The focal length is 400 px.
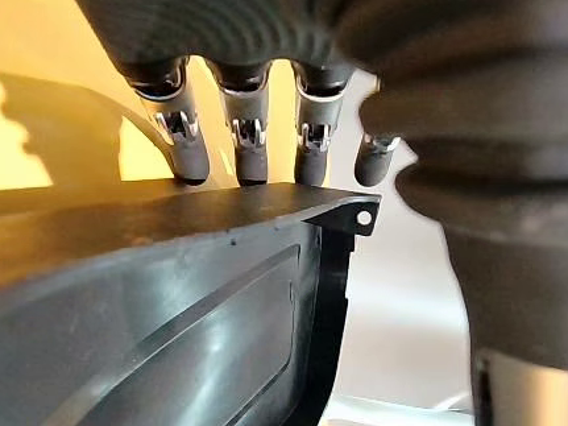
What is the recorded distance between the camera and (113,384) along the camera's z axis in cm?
9.4

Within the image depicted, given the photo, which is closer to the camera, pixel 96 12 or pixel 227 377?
pixel 96 12

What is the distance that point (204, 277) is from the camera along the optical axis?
115 mm

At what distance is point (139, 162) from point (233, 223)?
0.214 feet

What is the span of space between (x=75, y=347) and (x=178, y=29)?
67 millimetres

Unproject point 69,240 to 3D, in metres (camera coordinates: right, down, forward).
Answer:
(-0.043, 0.006, 0.080)

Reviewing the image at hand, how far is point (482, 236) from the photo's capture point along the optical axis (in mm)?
47

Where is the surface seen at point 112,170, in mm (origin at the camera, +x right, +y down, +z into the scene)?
(-59, -14, 140)

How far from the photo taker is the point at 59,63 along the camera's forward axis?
4.85 inches

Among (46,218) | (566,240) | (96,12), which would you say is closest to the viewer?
(566,240)

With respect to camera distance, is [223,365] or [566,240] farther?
[223,365]

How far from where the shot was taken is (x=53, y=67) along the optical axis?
0.121 meters

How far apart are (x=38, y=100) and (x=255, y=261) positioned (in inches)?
3.12

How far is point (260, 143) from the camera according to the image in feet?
0.514

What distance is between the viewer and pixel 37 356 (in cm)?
7.4

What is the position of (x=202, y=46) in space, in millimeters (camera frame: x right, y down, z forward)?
(-17, -34, 85)

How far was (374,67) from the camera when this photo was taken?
0.057 meters

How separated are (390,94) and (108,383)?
8.8 cm

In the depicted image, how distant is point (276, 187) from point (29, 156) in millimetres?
79

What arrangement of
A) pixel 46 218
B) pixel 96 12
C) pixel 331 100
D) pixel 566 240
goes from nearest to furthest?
pixel 566 240
pixel 96 12
pixel 46 218
pixel 331 100

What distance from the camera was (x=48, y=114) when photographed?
120 mm

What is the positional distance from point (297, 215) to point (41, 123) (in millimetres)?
78

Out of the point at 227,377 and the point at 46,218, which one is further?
the point at 227,377
